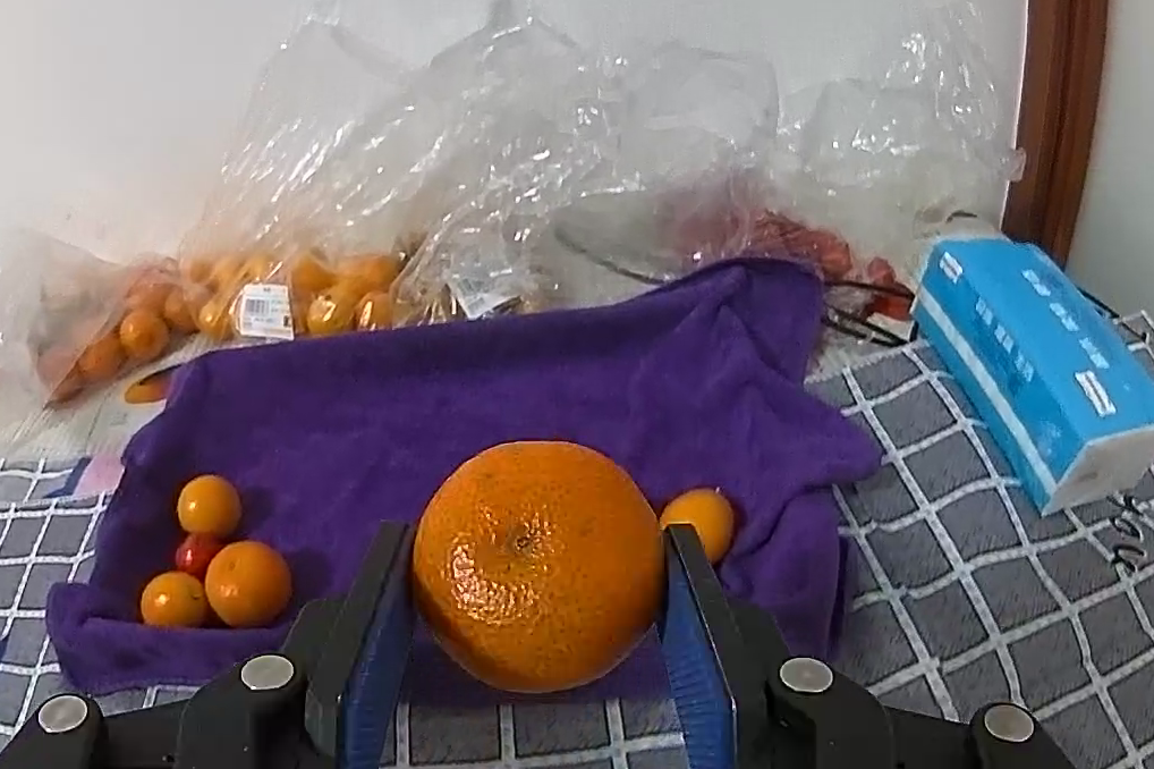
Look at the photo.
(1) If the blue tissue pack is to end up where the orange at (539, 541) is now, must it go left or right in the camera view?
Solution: Left.
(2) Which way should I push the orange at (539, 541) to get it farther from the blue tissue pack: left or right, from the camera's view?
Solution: Left.
